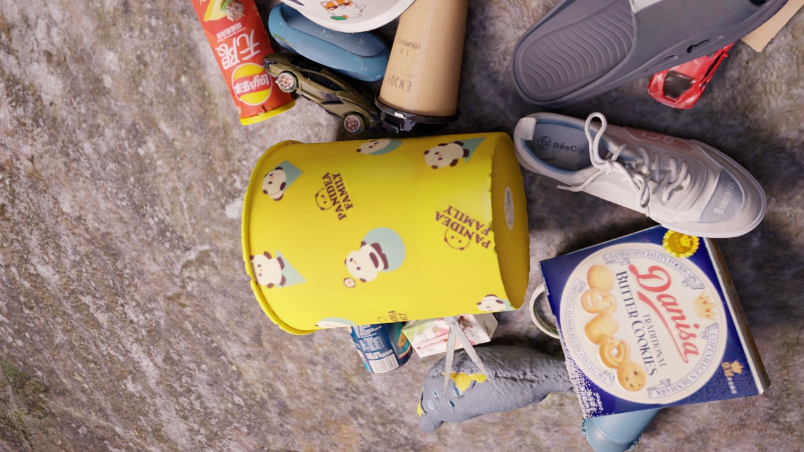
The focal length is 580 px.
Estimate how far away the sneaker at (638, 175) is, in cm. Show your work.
Edge pixels: (514, 129), (765, 212)
Actual size across the view ~ 25.1 cm
Size in pixels = sqrt((765 - 514)**2 + (212 - 129)**2) = 264 px
Distance from the camera = focal length * actual size / size in pixels = 580 * 25.1 / 264 = 55.1 cm
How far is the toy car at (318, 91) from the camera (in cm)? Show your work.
Edge pixels: (266, 55), (382, 127)
Actual size across the view ~ 15.5 cm
Size in pixels = sqrt((382 - 266)**2 + (127 - 55)**2) = 137 px
Distance from the camera = focal length * actual size / size in pixels = 580 * 15.5 / 137 = 65.6 cm
